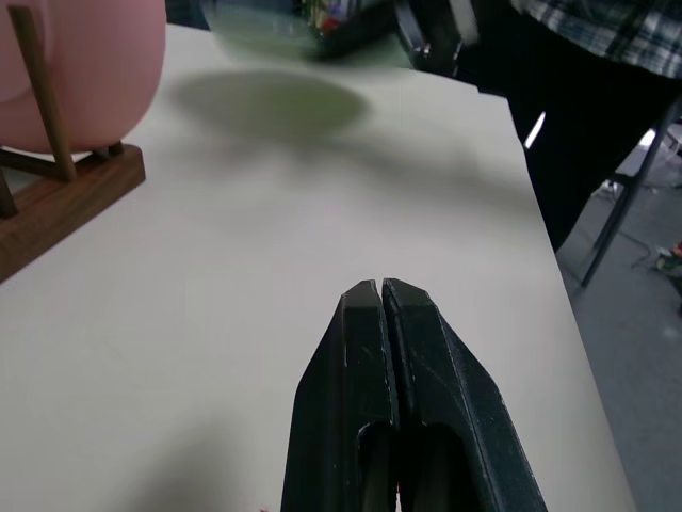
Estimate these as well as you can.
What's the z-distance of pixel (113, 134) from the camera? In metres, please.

0.231

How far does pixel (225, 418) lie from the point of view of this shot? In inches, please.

5.8

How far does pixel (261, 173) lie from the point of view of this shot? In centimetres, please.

29.4

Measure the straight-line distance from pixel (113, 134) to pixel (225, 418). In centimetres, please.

17.3

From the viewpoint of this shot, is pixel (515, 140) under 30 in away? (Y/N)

Y

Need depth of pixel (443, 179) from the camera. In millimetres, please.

330

